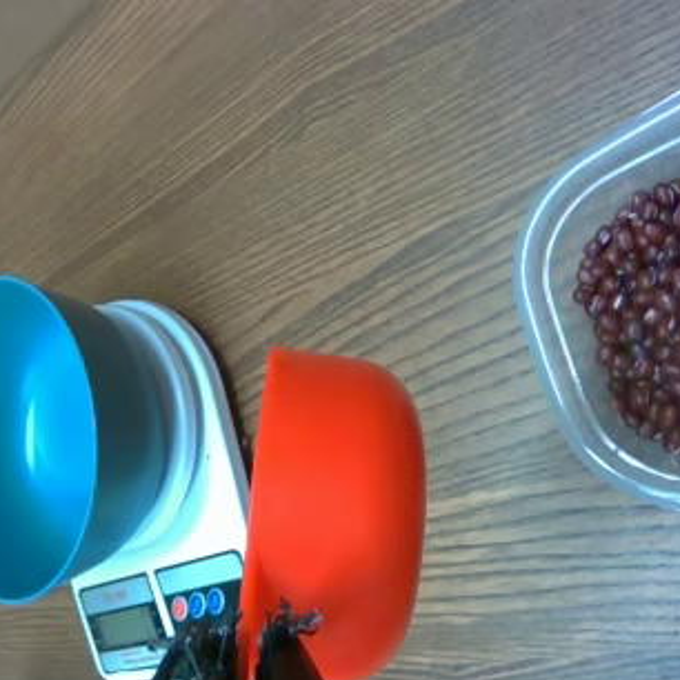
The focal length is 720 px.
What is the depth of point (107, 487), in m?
0.325
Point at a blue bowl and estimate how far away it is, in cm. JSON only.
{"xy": [36, 401], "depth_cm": 44.4}
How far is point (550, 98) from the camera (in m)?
0.296
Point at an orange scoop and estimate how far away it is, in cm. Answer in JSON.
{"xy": [347, 487], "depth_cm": 10.3}
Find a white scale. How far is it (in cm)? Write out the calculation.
Position in the image: (161, 590)
Edge pixels: (146, 678), (184, 320)
Size in pixels = sqrt((184 - 146)**2 + (678 - 320)**2) = 360 px
Real size ~ 21.1 cm
Depth = focal length * real size / size in pixels = 720 * 21.1 / 360 = 42.2 cm
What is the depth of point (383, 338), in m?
0.345
